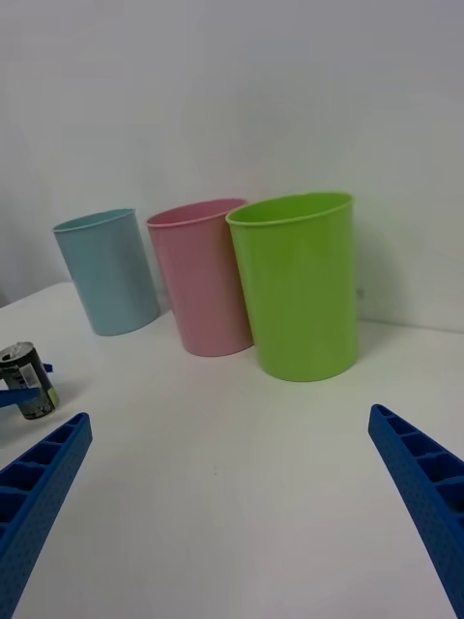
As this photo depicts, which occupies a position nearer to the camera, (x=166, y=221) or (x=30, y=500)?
(x=30, y=500)

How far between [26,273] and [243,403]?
40.44 inches

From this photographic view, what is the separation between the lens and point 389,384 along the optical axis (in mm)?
457

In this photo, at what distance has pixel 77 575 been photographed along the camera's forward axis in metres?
0.337

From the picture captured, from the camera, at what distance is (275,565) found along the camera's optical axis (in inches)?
12.03

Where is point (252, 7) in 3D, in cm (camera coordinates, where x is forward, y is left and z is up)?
(47.2, -3.1, 38.4)

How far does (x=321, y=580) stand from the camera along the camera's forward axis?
28.9 cm

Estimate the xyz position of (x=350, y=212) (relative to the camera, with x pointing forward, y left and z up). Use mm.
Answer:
(412, -133, 109)

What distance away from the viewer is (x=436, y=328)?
1.751ft

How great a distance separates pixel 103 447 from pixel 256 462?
0.651 feet

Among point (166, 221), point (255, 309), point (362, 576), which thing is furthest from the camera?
point (166, 221)

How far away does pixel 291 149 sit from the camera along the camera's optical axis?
536 millimetres

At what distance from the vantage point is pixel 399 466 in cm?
12.2

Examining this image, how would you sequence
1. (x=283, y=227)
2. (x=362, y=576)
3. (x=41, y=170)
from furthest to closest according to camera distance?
(x=41, y=170) > (x=283, y=227) > (x=362, y=576)

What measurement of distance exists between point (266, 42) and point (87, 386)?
21.77 inches

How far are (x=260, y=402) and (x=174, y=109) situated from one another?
0.488m

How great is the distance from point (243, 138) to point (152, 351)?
1.234 feet

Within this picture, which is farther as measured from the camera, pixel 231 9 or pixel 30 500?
pixel 231 9

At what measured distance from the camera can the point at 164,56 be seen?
58.2cm

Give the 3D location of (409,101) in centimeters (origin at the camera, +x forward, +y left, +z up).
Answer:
(42.2, -20.4, 23.8)

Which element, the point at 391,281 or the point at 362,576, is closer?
the point at 362,576

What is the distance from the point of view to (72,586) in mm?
330

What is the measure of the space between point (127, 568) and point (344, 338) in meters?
0.341
